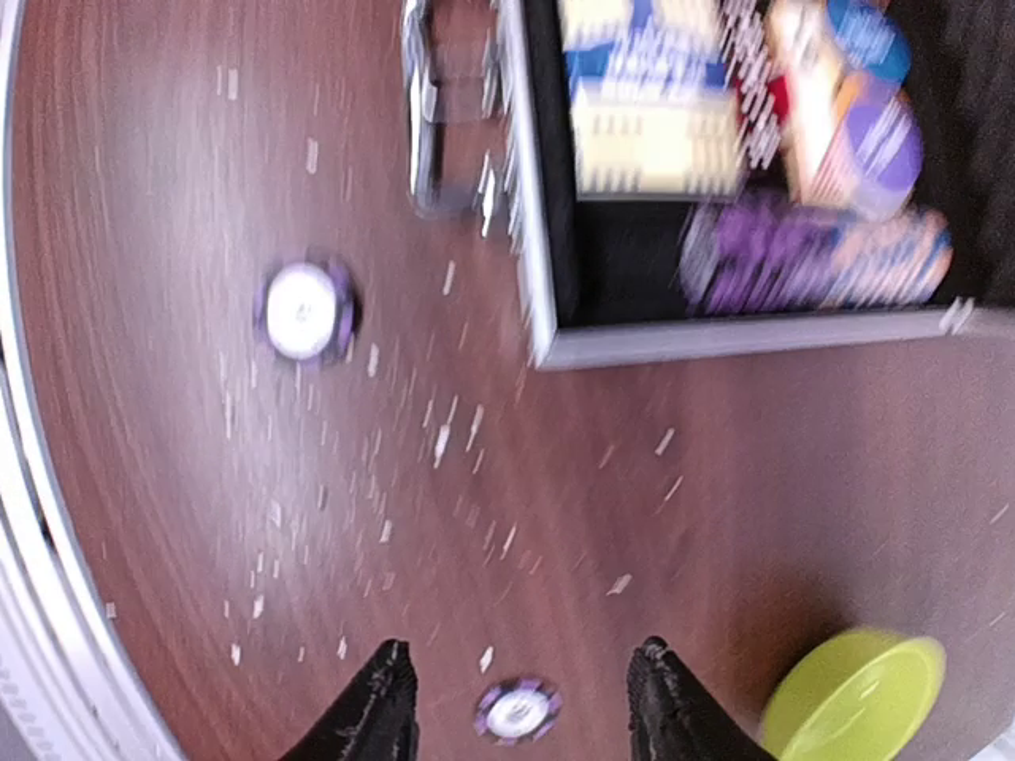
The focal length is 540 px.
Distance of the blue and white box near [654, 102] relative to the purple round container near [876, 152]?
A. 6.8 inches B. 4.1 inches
B
